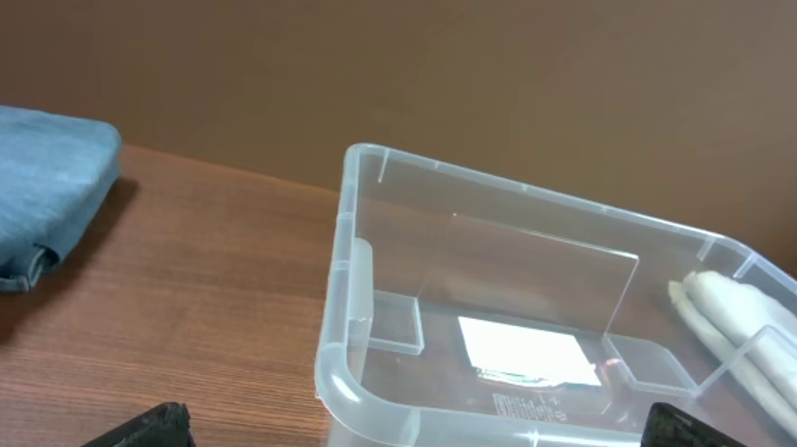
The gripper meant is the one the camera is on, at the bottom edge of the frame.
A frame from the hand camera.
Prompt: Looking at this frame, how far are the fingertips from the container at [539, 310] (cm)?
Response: 38.5 cm.

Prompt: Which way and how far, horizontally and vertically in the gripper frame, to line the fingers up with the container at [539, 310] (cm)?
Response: 11.5 cm to the right; 17.5 cm down.

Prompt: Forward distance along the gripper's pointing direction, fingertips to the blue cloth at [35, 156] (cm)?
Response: 30.8 cm.

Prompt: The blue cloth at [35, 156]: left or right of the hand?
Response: Left.

